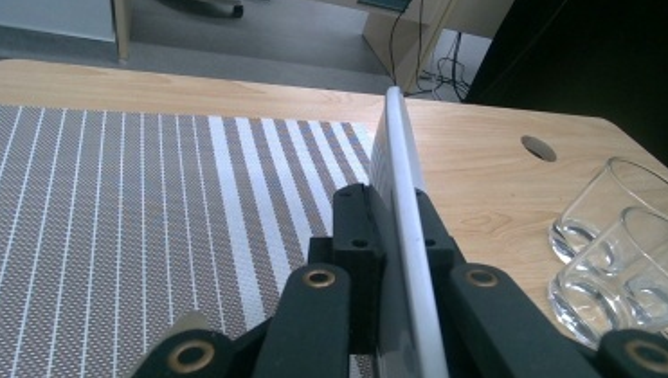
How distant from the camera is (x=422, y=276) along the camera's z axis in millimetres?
72

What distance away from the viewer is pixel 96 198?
0.792 feet

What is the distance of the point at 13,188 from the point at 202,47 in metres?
1.463

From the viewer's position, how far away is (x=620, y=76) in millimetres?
1254

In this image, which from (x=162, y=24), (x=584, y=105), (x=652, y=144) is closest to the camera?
(x=652, y=144)

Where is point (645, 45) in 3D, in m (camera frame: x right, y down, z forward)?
(0.955, -0.439, 1.183)

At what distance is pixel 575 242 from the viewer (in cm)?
33.4

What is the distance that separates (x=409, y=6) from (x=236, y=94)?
135.0cm

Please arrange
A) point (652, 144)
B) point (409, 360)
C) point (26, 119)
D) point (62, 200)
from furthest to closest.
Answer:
point (652, 144), point (26, 119), point (62, 200), point (409, 360)

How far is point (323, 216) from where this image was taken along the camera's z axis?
0.949ft

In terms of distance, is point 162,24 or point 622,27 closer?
point 622,27

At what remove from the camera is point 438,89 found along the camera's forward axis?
1.929 m

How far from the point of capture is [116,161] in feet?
0.876

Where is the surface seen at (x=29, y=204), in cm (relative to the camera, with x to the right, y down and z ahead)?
(-17.6, 0.9, 22.6)

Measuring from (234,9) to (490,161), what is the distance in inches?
67.16

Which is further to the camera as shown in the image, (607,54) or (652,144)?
(607,54)

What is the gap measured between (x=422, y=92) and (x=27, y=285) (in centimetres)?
182.2

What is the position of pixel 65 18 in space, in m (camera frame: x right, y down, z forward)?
(-0.817, -0.518, 1.194)

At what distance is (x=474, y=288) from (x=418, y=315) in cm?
1.2

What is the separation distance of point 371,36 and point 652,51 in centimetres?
121.0

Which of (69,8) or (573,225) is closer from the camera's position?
(573,225)

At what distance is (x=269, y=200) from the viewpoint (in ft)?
0.931

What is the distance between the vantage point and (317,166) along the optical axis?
328 mm
